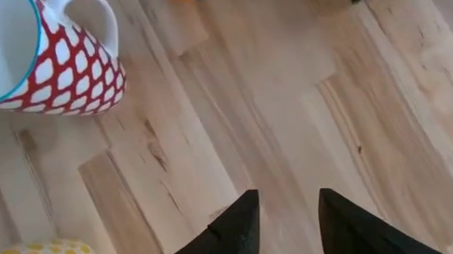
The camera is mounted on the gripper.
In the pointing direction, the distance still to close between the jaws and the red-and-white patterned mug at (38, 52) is 9.5 centimetres.
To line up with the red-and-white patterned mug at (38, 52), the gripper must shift left.
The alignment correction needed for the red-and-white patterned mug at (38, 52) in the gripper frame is 14.8 centimetres to the left and 4.8 centimetres up.
